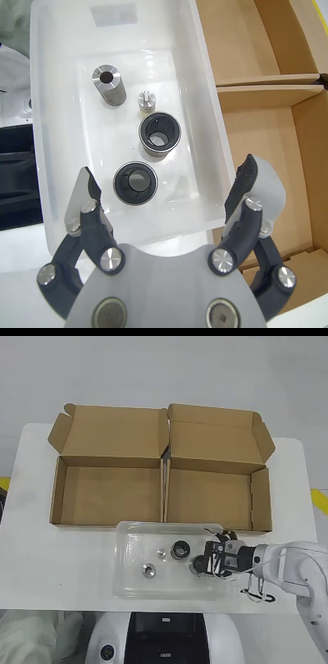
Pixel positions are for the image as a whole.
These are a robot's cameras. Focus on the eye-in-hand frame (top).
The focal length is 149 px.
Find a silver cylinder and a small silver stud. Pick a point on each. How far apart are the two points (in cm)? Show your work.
Silver cylinder: at (110, 84), depth ≈ 19.9 cm
Small silver stud: at (146, 100), depth ≈ 20.2 cm
Offset across the image ≈ 5.3 cm
Depth offset = 20.2 - 19.9 = 0.3 cm
Distance = √(offset across the image² + depth offset²) = √(5.3² + 0.3²) = 5.3 cm
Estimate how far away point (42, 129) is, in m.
0.14
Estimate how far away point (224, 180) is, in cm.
17.3
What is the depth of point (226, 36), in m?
0.28
